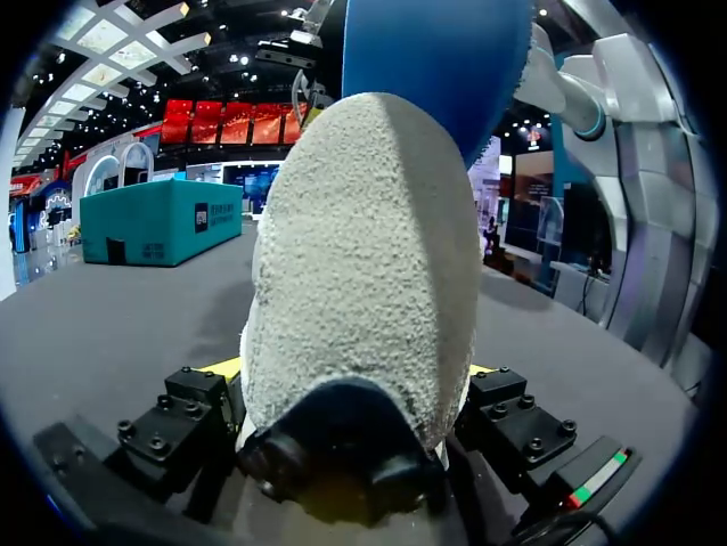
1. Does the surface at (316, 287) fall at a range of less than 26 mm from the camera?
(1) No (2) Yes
(1)
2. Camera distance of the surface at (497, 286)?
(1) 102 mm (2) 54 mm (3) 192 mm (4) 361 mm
(4)
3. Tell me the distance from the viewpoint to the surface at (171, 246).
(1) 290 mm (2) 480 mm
(1)
